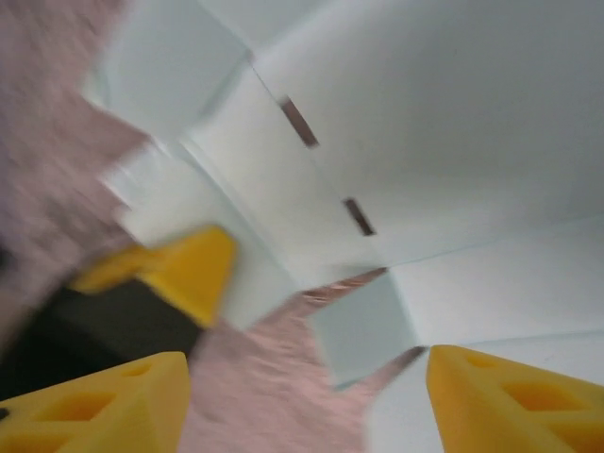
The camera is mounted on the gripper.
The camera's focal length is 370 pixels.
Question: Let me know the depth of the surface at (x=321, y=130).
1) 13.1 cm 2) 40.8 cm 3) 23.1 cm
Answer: 1)

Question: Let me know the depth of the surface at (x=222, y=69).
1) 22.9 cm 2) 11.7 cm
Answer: 2)

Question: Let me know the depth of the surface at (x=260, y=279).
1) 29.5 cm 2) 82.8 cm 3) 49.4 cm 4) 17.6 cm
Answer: 4)

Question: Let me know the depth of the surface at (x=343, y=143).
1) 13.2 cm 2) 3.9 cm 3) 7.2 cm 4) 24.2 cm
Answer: 1)

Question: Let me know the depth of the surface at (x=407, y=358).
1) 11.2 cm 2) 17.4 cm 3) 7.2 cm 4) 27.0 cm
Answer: 2)

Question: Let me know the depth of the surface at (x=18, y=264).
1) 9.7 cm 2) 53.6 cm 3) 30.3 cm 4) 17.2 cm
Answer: 2)

